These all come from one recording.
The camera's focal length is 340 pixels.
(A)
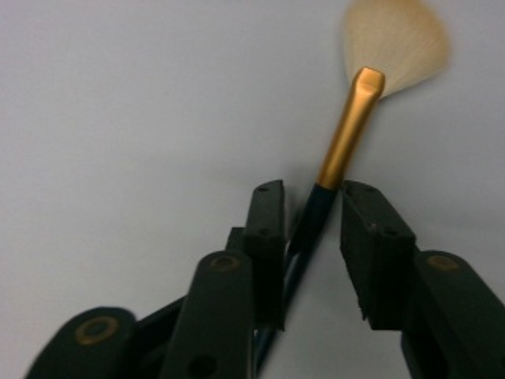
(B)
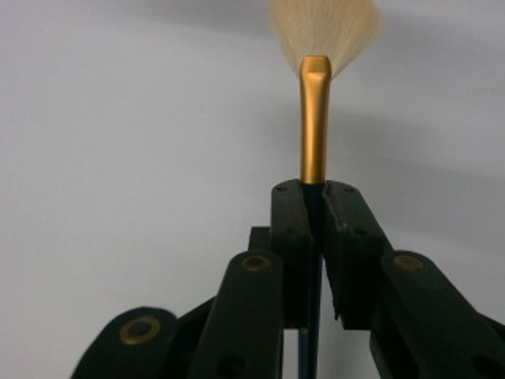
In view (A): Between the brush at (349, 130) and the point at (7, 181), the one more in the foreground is the brush at (349, 130).
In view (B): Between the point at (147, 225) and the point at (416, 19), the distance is 0.14 metres.
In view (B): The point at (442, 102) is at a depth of 0.12 metres.
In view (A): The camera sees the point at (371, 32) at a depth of 0.09 metres.
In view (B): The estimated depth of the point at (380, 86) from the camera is 0.13 metres.
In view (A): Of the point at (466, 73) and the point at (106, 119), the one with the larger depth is the point at (106, 119).
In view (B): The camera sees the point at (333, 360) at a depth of 0.13 metres.
